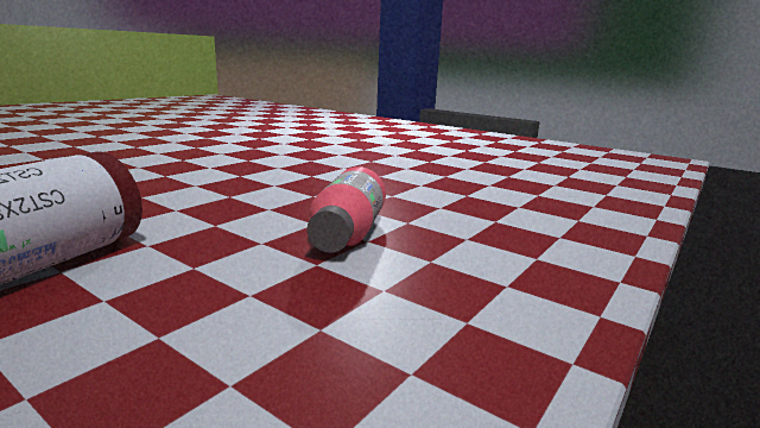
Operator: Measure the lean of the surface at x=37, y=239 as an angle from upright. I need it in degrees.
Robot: 4
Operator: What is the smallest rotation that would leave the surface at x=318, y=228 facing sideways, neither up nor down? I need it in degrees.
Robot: 0
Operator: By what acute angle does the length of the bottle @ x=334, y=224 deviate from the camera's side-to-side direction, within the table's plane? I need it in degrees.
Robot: 80
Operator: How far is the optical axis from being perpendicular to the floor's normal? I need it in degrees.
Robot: 19
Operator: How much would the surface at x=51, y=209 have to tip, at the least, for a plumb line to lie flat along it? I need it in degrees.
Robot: 21
